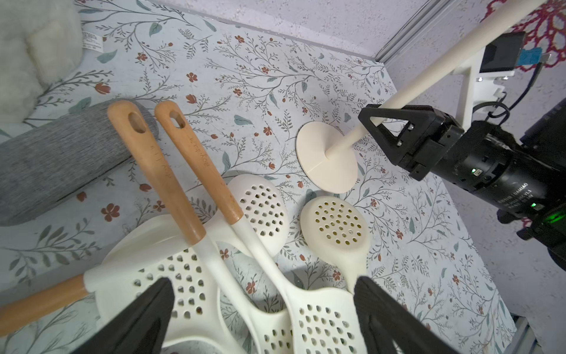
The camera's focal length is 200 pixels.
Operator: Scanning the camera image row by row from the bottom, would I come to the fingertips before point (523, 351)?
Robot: No.
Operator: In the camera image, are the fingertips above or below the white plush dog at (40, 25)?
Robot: Below.
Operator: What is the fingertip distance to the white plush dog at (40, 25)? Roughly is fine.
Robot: 304 mm.
